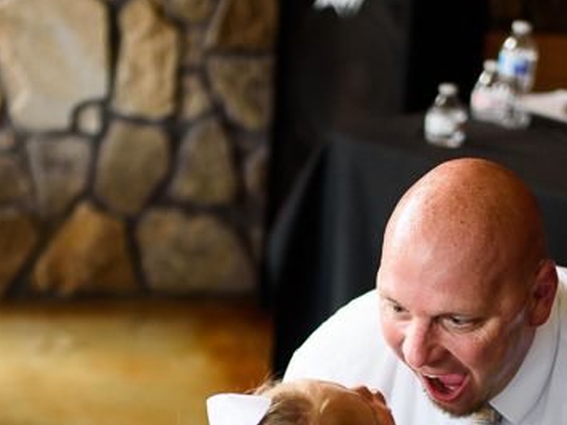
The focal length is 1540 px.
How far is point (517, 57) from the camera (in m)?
3.084
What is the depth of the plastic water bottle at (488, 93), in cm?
304.7
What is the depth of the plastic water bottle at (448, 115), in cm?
286.7
